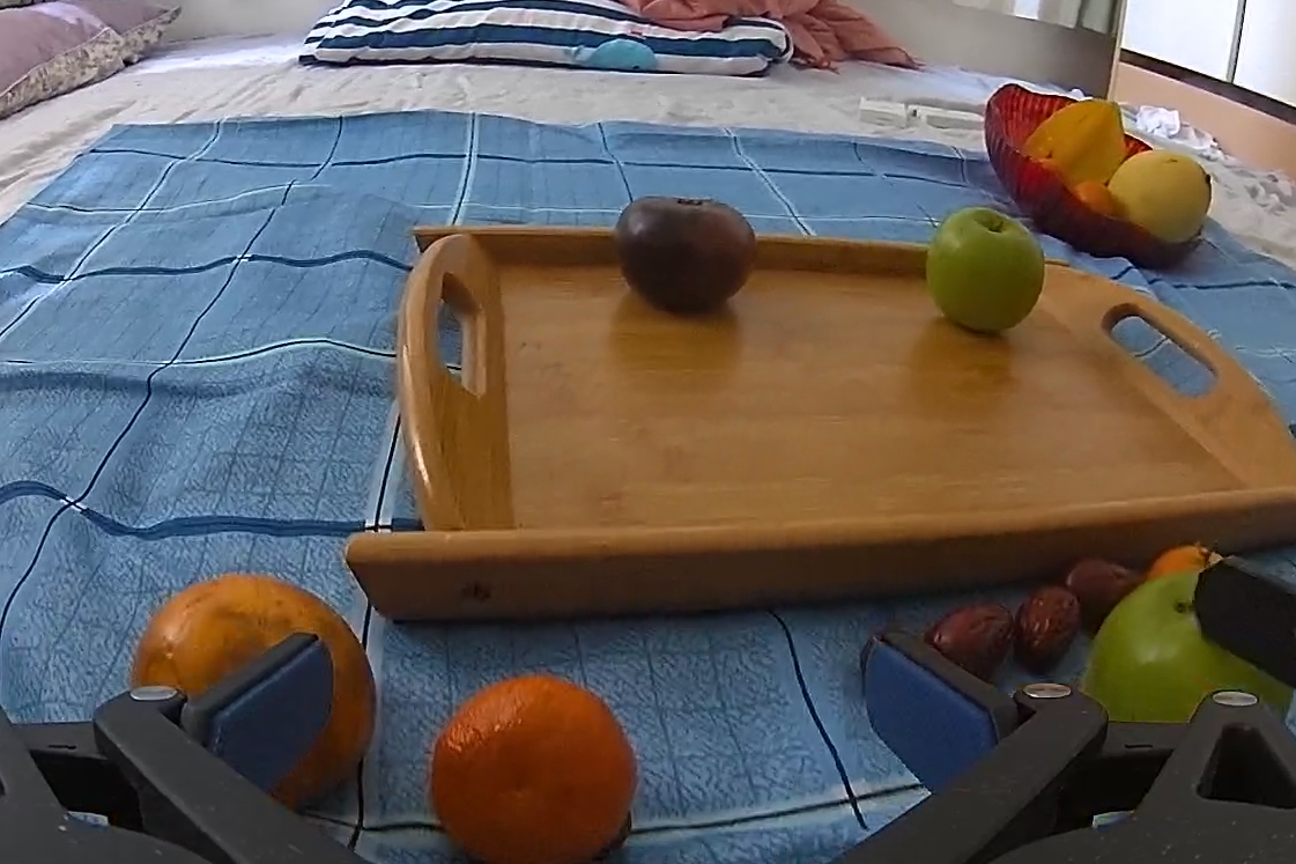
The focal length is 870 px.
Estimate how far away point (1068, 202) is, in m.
0.576
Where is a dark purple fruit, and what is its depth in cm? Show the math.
Location: (686, 253)
Edge pixels: (617, 256), (754, 256)
Size in the image = 754 − 617 = 137 px
Actual size ≈ 6.1 cm
Depth = focal length × actual size ÷ size in the image = 870 × 6.1 ÷ 137 = 38.7 cm
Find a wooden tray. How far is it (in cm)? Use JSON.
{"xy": [842, 444], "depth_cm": 30.2}
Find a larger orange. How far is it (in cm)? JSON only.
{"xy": [224, 621], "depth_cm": 15.9}
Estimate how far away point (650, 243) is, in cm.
37.0
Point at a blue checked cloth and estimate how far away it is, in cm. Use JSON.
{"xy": [32, 398], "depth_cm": 29.8}
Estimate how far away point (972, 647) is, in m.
0.203
